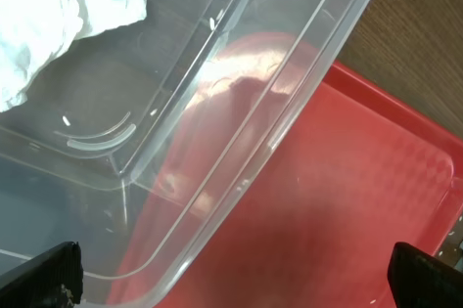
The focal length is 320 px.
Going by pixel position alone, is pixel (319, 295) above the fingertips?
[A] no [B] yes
A
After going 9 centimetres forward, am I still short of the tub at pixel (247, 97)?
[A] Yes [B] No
A
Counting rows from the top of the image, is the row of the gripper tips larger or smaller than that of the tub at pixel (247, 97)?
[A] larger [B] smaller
A
